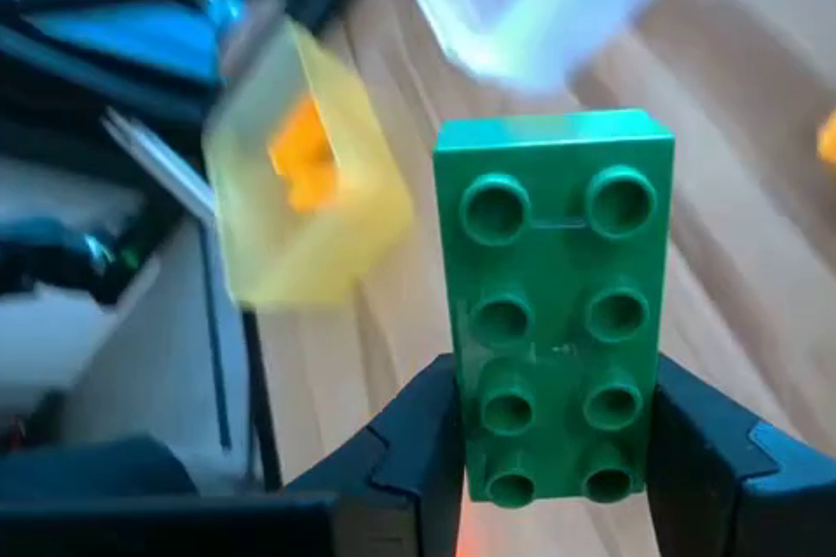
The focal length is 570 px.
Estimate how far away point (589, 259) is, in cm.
7.8
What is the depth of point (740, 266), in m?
0.23
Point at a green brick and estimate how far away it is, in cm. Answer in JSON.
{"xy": [552, 180], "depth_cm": 7.5}
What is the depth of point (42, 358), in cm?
312.3
